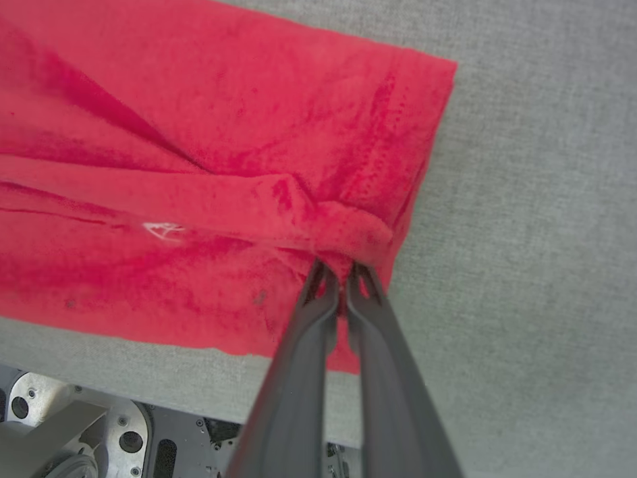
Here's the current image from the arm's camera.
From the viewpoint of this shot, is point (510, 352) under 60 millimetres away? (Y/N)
N

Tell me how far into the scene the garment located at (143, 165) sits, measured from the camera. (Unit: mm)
about 120 millimetres

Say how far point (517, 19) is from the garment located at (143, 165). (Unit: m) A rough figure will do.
about 0.14 metres

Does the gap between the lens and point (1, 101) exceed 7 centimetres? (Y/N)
Y

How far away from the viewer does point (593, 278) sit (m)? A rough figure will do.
about 0.12 metres

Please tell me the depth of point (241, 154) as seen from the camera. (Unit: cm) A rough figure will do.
about 12 centimetres

